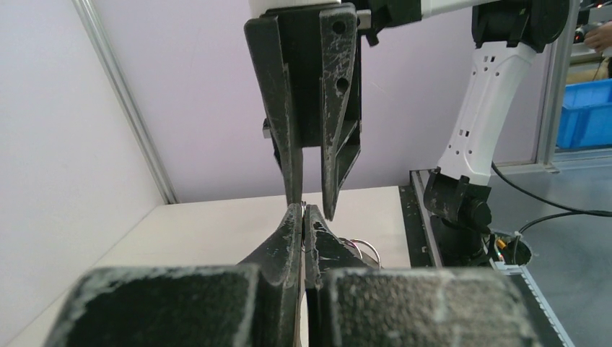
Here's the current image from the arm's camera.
Give me the range from the camera to point (397, 61). Roughly is fine. Around 28 in
Give me the range from the camera to point (460, 68). Roughly is fine. Around 27 in
Give me the range from the camera to point (423, 217). Roughly is fine. Around 25 in
Give me the range from the camera to point (60, 233). Roughly is fine. Around 26 in
Give me the range from the camera to point (424, 126). Roughly is fine. Around 30 in
Give me the range from the camera to point (211, 217). Roughly is fine. Around 32 in
